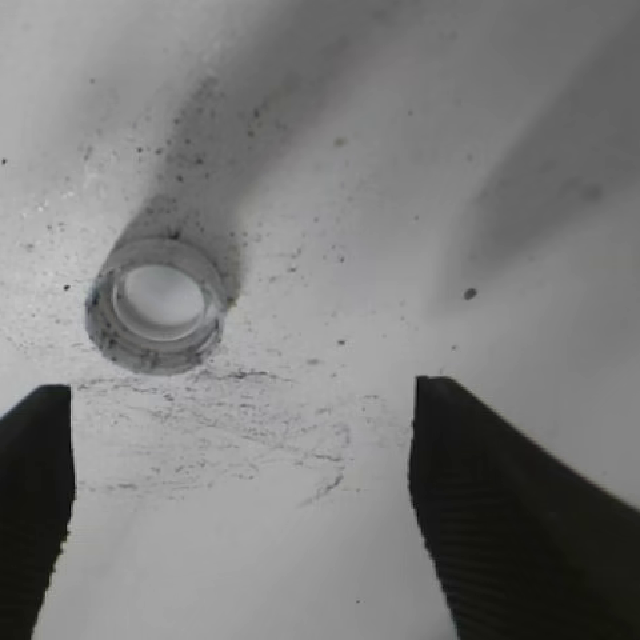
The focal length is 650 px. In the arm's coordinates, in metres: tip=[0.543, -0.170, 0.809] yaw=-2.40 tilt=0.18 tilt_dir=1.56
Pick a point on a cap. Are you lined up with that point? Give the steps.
Cap: pixel (158, 307)
Going straight down, the gripper lands at: (260, 330)
Offset right in the image ≈ -0.023 m
Offset up in the image ≈ 0.005 m
Image right, in the arm's axes = (cos(yaw), sin(yaw)) = (cos(-2.40), sin(-2.40)) = (-0.737, -0.675)
Image up, in the arm's axes = (-sin(yaw), cos(yaw)) = (0.675, -0.737)
Move = offset right · image right + offset up · image up = -0.023 · (-0.737, -0.675) + 0.005 · (0.675, -0.737) = (0.020, 0.012) m
Goal = tip + move = (0.543, -0.170) + (0.020, 0.012) = (0.563, -0.158) m
Distance to move = √(0.020² + 0.012²) = 0.023 m
Lined up (within 0.02 m)? 0.023 ≥ 0.02, so no
